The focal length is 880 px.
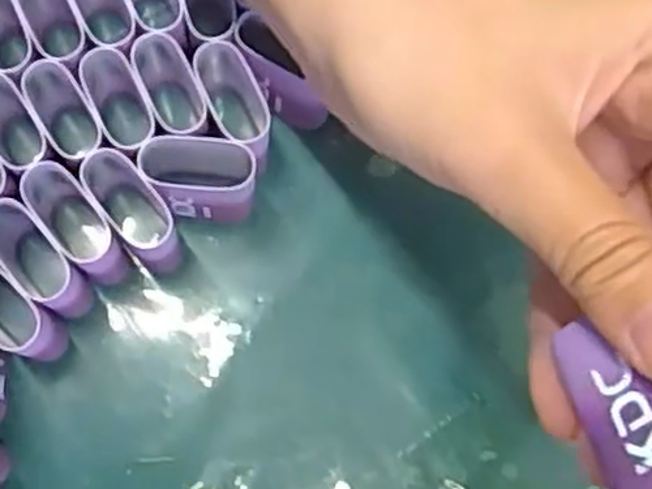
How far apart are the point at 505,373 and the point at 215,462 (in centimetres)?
9.5

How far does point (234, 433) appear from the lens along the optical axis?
286mm

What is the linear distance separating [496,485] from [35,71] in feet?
0.62

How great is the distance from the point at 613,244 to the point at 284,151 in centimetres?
14.5

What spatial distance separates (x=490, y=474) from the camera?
0.28m

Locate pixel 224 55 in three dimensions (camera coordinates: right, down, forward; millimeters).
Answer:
(-33, -62, 280)

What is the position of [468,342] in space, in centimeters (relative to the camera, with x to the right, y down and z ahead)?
(4.4, 3.1, 29.1)

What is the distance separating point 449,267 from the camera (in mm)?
296

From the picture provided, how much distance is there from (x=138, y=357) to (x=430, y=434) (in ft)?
0.31

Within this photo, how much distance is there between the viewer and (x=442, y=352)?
0.29m

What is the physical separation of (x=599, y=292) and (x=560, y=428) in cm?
4.1

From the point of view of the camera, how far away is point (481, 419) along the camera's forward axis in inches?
11.25

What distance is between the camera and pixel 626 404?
176mm

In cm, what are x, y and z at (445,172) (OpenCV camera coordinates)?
(2.4, -1.5, 18.2)

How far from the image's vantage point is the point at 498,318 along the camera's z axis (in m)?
0.29

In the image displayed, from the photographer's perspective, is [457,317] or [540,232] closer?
[540,232]

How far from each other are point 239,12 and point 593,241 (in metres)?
0.14

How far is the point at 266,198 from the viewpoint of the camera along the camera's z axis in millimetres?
297

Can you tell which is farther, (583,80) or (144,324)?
(144,324)

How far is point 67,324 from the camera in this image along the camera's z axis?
28.1 cm

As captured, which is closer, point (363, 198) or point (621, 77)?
point (621, 77)
